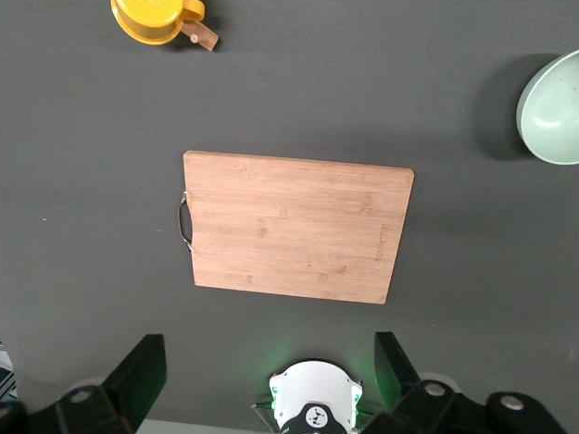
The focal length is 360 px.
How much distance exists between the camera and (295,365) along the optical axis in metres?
0.700

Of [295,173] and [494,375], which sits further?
[494,375]

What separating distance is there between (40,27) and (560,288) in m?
0.857

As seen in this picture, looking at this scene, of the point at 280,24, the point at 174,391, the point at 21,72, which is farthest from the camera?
the point at 174,391

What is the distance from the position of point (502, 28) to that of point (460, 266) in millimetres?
343

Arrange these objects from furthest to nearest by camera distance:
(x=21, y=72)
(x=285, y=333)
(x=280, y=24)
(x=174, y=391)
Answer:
(x=174, y=391), (x=285, y=333), (x=21, y=72), (x=280, y=24)

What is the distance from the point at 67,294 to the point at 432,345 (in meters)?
0.692

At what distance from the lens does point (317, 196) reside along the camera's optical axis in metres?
0.529

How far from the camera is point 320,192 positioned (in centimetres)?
52.5

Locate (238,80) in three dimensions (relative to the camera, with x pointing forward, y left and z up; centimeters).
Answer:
(47.9, 6.8, 18.3)

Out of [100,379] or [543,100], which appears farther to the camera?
[100,379]

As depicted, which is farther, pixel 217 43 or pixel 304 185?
pixel 304 185

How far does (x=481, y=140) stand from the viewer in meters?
0.484

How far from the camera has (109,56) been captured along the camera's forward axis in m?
0.480

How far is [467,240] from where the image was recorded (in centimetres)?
55.3

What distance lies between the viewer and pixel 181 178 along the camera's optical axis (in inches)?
21.64

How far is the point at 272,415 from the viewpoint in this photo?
0.778m

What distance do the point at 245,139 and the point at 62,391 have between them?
29.35 inches

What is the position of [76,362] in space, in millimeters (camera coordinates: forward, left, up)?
(764, 456, -311)

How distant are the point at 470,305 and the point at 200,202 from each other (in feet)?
1.583

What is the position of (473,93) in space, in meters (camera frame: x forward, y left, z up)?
(0.460, -0.238, 0.159)

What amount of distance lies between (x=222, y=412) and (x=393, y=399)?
0.796 meters

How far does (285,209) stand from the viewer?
0.543 meters
